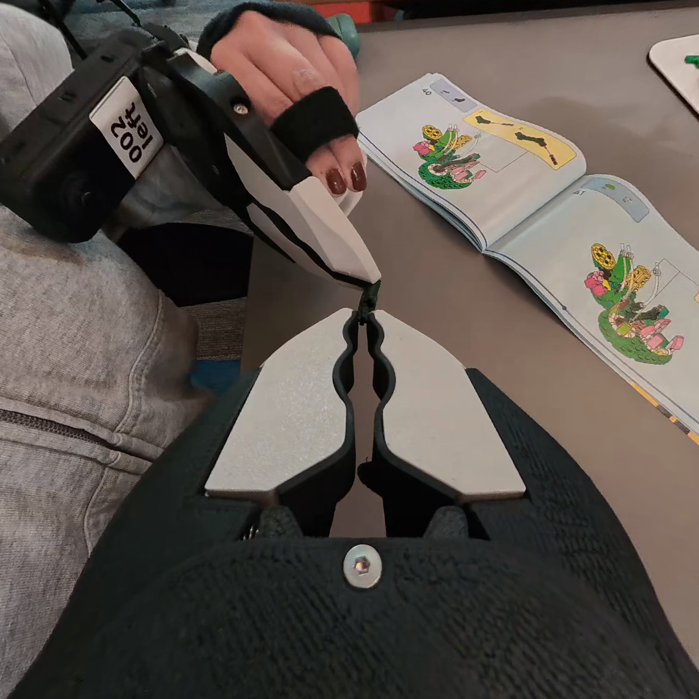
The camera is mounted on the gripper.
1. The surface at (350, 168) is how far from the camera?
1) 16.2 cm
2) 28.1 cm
1) 16.2 cm
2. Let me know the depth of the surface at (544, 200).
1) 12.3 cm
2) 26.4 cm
2) 26.4 cm
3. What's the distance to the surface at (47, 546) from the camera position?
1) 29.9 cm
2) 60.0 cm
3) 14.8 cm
3) 14.8 cm
